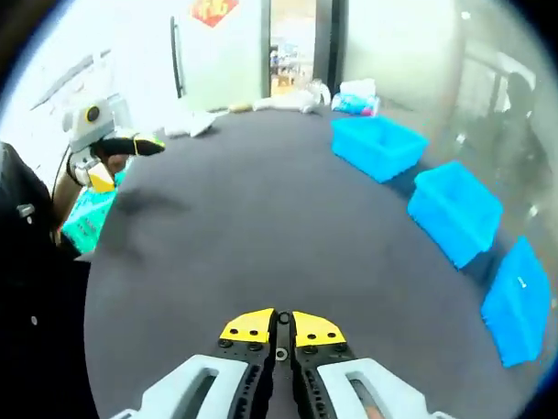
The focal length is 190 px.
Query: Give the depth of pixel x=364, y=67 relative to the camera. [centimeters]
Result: 48.9 centimeters
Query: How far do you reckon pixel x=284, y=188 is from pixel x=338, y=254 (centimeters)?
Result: 10.9 centimeters
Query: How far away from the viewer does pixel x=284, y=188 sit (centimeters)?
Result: 24.2 centimeters
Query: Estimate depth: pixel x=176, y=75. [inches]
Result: 43.1 inches
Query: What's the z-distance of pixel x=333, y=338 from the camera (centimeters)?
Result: 7.0 centimeters
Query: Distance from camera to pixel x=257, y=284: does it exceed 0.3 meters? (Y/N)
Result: N
